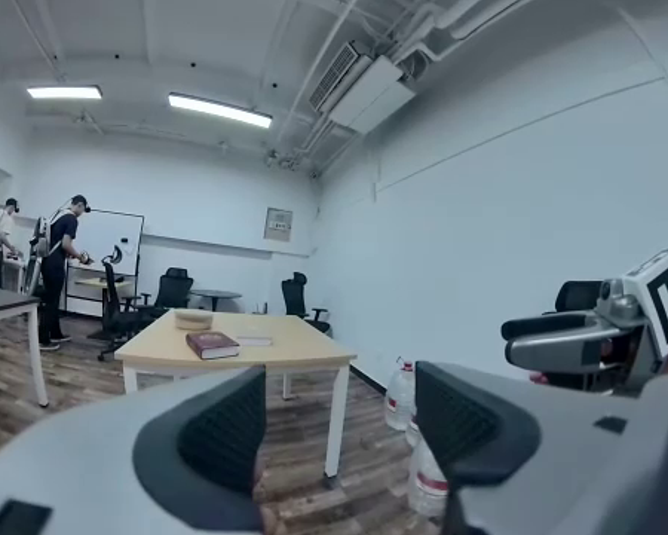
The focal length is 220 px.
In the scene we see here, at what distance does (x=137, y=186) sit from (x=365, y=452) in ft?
14.13

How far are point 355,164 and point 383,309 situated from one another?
2016mm

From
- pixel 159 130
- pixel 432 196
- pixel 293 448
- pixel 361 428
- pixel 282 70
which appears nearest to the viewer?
pixel 293 448

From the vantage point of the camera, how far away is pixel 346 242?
9.578ft

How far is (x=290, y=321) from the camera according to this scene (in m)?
1.64

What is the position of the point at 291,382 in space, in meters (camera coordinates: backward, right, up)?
(-2.101, -0.425, -1.156)

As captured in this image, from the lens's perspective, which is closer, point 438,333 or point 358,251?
point 438,333

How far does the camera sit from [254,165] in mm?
3515

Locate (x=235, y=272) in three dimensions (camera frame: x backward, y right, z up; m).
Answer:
(-3.498, -1.613, -0.094)

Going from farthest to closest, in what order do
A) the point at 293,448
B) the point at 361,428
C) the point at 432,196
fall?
the point at 432,196, the point at 361,428, the point at 293,448

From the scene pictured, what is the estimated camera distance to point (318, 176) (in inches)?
154.80

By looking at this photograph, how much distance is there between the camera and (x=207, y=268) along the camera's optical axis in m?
3.30

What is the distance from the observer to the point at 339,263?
9.986ft

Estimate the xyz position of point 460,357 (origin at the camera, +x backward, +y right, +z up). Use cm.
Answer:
(-136.7, 87.0, -62.9)

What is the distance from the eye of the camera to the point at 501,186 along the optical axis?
120.1 centimetres

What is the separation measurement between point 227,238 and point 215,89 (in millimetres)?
2159

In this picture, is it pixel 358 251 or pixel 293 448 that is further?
pixel 358 251

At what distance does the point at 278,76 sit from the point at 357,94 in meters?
1.14

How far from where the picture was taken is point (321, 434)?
134.9 cm

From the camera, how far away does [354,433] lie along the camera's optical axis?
4.532ft

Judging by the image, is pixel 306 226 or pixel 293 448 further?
pixel 306 226

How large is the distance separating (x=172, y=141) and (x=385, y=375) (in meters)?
4.46

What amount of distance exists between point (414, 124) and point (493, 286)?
5.680ft
